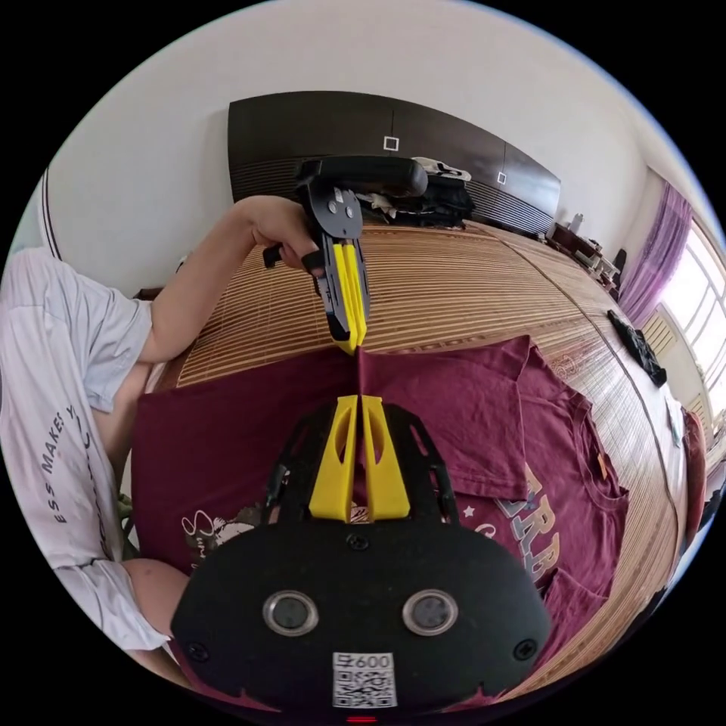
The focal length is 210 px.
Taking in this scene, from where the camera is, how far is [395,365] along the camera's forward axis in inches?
12.76

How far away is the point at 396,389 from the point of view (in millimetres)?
298

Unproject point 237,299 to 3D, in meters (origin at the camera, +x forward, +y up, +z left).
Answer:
(0.413, 0.166, 0.281)

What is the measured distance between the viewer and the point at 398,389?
0.298 m

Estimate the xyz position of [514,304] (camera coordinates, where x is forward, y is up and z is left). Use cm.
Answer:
(47.8, 19.1, -42.3)

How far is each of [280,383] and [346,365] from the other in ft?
0.334

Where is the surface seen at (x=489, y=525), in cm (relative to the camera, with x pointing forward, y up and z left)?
(19.4, -18.9, -16.0)

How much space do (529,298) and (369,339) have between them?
55.7cm

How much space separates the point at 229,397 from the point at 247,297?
0.256m

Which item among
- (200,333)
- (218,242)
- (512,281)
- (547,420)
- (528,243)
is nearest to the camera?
(218,242)

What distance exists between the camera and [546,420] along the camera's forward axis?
11.01 inches

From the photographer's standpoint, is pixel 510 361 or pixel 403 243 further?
pixel 403 243

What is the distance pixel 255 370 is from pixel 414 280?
0.411 meters

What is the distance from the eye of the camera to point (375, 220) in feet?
2.498

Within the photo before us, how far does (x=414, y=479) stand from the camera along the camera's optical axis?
67 mm

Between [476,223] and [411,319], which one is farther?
[476,223]

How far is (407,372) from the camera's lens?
31.9cm

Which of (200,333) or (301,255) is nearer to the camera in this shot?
(301,255)

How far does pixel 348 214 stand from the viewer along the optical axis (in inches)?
9.26

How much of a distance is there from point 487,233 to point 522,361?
97.3 cm

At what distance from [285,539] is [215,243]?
0.337 meters

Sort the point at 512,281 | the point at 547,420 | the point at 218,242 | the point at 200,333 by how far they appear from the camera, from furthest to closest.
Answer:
the point at 512,281
the point at 200,333
the point at 547,420
the point at 218,242

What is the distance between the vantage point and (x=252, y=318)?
379 mm
